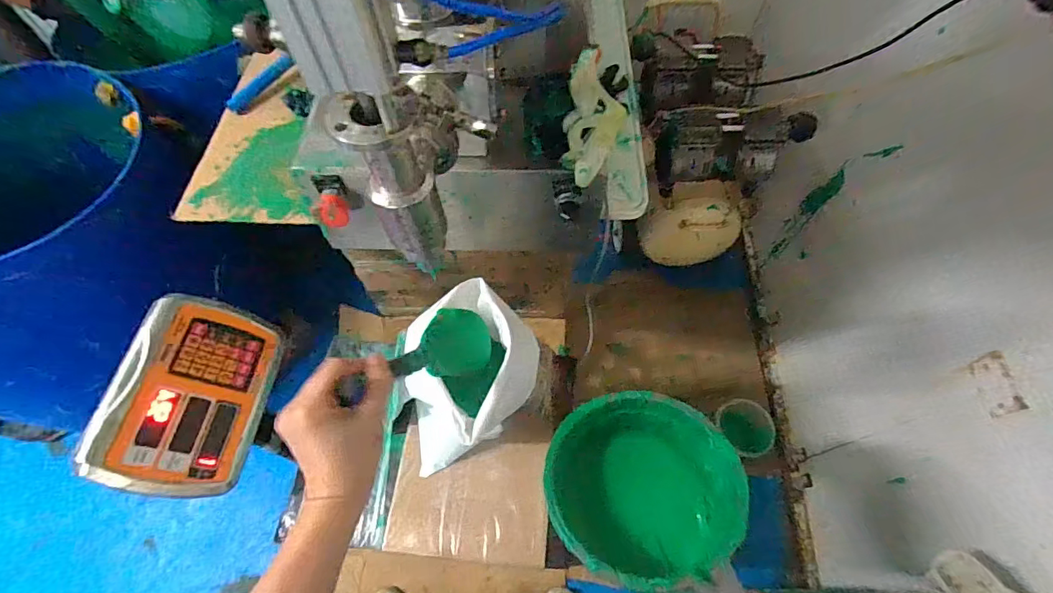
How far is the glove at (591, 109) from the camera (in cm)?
47.8
